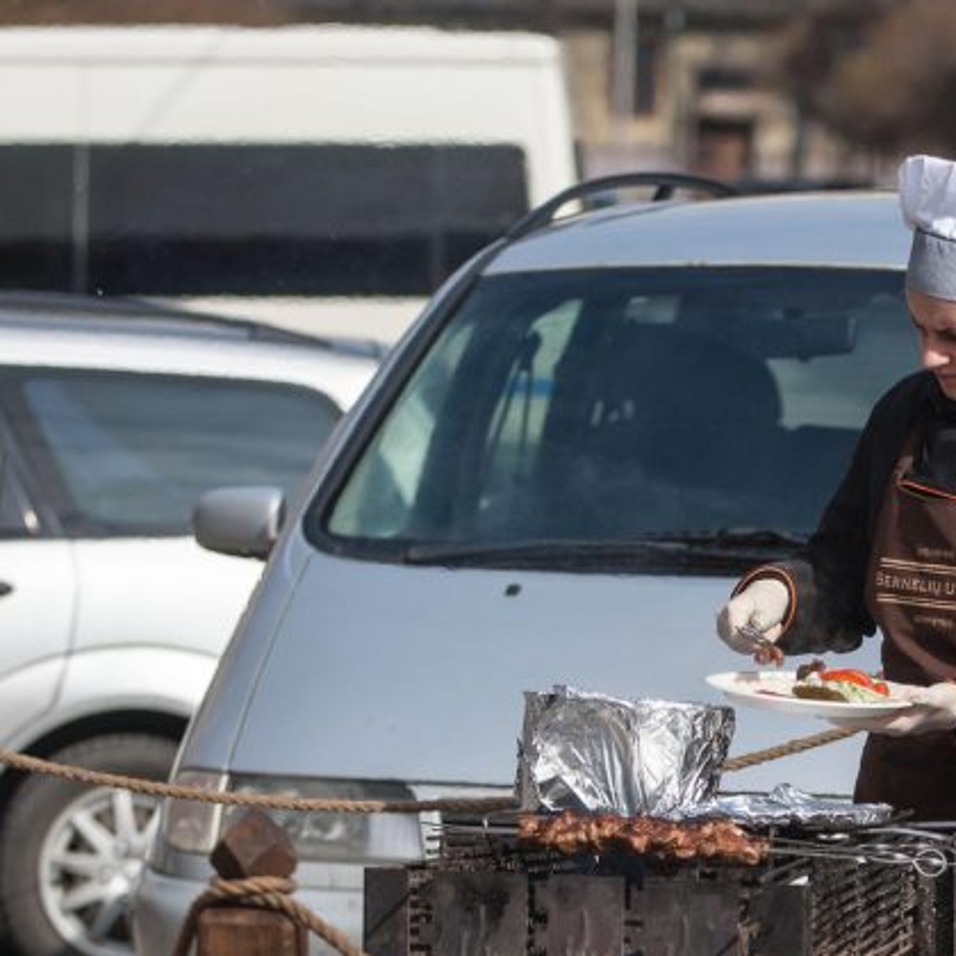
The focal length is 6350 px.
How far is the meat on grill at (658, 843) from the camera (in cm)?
725.7
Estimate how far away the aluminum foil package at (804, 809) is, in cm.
771.9
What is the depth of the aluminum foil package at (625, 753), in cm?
770.5
